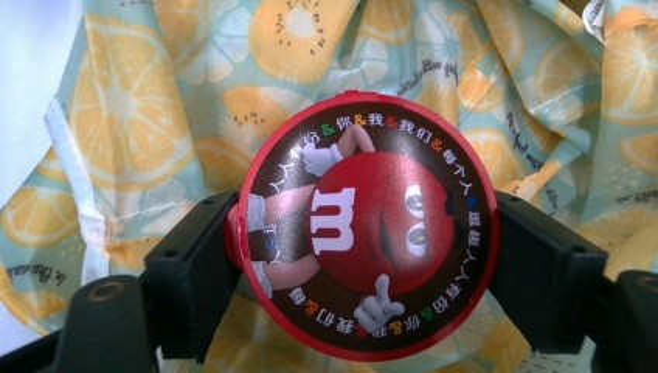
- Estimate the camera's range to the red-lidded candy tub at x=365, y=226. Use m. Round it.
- 0.08 meters.
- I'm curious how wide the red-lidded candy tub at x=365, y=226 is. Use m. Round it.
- 0.06 meters.
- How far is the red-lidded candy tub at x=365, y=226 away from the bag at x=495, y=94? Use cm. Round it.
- 12 centimeters.
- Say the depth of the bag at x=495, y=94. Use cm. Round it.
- 16 centimeters.
